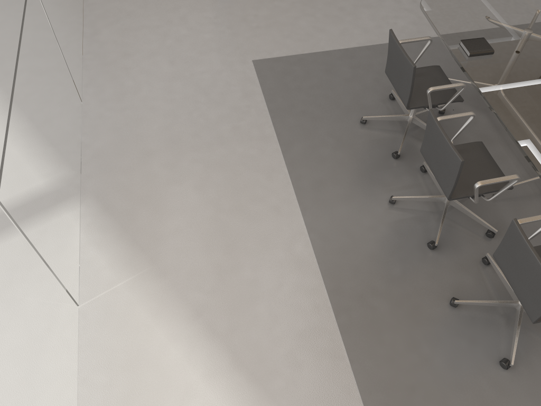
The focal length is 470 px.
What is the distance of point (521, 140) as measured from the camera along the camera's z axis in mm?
2754

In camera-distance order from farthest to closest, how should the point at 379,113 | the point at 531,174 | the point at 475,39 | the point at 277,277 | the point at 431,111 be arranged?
the point at 379,113 → the point at 531,174 → the point at 475,39 → the point at 277,277 → the point at 431,111

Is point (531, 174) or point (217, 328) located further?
point (531, 174)

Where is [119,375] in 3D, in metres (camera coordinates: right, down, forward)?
(-0.85, 0.97, 2.63)

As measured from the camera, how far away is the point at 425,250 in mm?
3136

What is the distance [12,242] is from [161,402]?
117cm

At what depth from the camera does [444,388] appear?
2.61 m

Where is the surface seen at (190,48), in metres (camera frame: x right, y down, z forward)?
(-0.75, -1.45, 4.40)

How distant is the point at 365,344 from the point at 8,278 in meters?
1.91

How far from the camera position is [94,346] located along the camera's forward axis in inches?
107

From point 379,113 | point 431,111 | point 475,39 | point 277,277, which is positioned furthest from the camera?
point 379,113

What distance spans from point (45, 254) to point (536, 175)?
3400 millimetres

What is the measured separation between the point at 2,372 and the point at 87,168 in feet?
6.57

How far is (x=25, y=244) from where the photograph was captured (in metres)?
2.19

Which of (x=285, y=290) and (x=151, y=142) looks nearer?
(x=285, y=290)

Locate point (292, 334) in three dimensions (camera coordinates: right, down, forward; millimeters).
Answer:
(130, 783, 2784)

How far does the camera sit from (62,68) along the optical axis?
3476mm

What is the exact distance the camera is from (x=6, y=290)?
1.91m

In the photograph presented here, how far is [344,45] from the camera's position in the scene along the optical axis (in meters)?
4.47

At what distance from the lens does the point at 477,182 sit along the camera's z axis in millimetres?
2675

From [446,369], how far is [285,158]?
5.98 feet

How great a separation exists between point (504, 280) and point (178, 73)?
3084 millimetres

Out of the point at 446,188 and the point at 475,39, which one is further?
the point at 475,39
